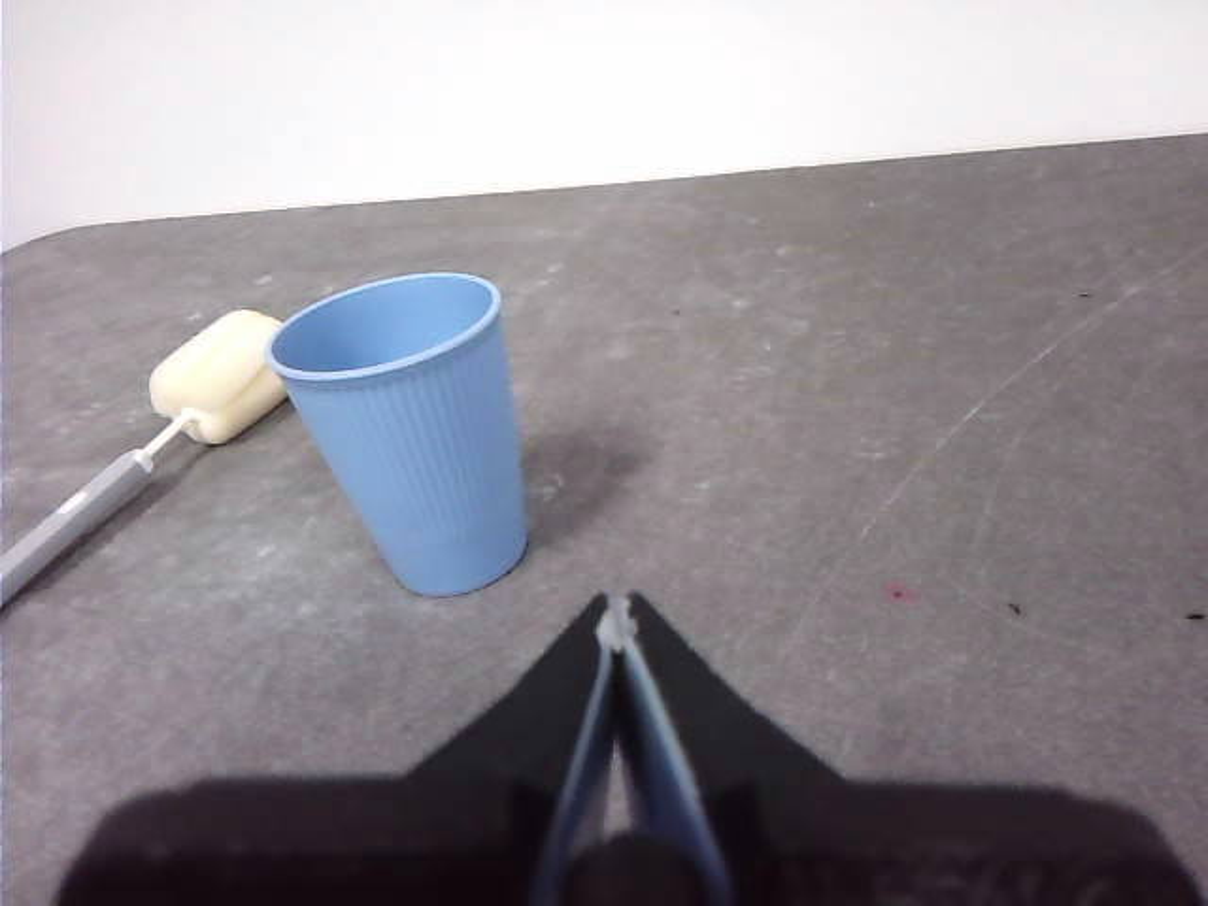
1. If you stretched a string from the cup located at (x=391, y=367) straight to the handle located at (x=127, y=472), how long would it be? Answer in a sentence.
The real-world distance between the cup located at (x=391, y=367) and the handle located at (x=127, y=472) is approximately 23.9 centimeters.
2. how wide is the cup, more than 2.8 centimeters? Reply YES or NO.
YES
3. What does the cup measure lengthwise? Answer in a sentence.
Judging from the image, the cup is about 11.8 centimeters long.
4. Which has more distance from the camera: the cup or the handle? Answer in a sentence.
Out of the handle and the cup, the one further from the camera is the handle.
